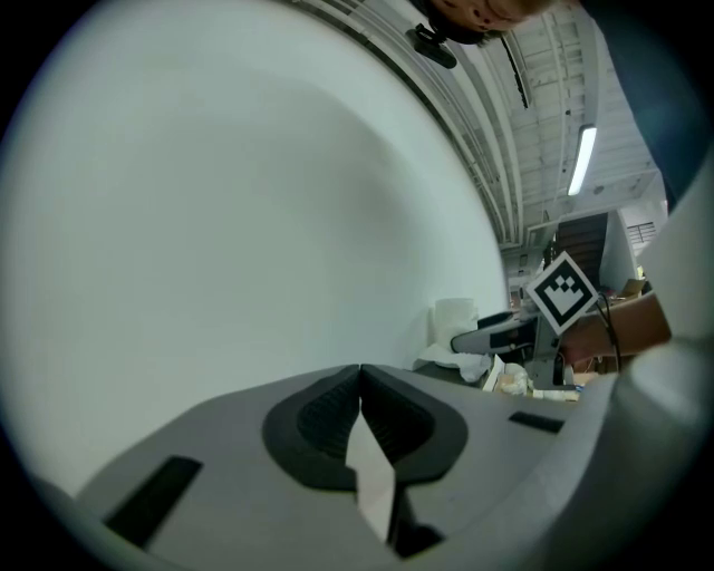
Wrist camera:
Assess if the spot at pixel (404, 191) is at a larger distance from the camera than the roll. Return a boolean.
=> True
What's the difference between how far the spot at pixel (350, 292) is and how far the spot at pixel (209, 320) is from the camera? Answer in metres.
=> Roughly 0.081 m.
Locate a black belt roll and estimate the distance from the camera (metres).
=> Can't see any black belt roll.
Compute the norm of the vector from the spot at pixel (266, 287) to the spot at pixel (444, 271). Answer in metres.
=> Roughly 0.343 m.
